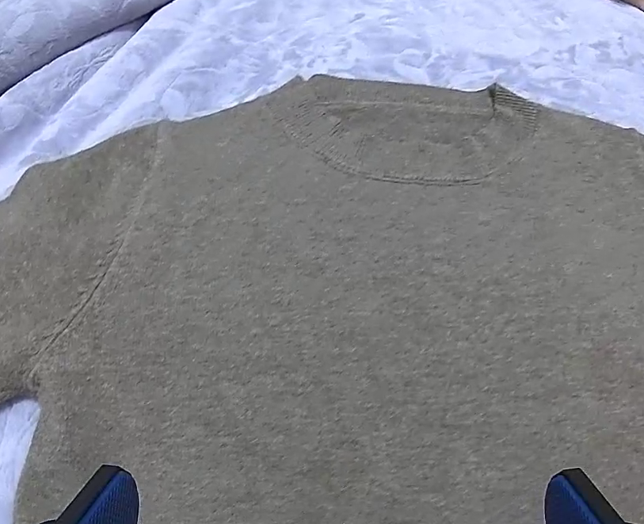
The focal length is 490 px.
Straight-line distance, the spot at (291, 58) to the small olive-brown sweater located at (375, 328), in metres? 0.212 m.
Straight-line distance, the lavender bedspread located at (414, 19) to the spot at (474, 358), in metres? 0.278 m.
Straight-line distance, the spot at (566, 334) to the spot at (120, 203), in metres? 0.230 m.
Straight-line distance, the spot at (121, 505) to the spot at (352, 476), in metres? 0.095 m.
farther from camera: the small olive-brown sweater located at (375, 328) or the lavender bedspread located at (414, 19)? The lavender bedspread.
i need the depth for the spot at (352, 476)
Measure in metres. 0.164 m.
